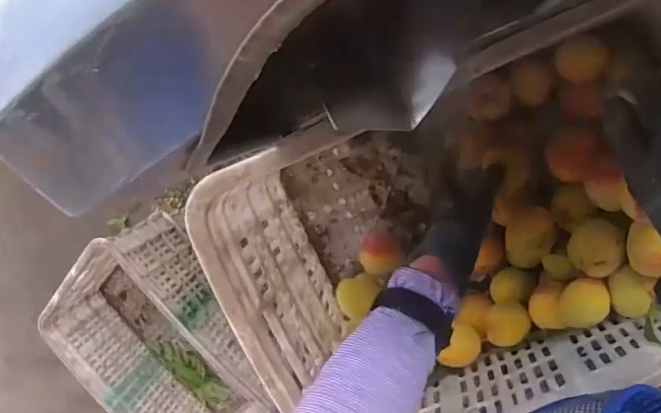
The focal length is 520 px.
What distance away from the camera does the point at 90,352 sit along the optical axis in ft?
3.850

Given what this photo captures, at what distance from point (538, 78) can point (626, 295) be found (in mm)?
275

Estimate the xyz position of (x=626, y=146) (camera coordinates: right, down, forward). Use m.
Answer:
(0.203, -0.043, 0.314)

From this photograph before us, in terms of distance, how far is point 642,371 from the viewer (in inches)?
15.84

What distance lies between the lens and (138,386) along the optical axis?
4.007 ft

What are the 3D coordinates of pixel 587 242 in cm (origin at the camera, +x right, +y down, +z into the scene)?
(27.5, 3.9, 50.7)

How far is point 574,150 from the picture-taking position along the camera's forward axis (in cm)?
53.6

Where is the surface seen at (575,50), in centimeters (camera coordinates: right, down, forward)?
(27.2, -18.1, 51.8)

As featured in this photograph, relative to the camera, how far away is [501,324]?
1.963 ft

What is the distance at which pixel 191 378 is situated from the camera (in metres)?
1.333

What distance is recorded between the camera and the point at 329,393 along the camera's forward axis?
1.178 ft

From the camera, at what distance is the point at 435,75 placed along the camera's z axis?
314mm

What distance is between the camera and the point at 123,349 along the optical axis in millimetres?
1276
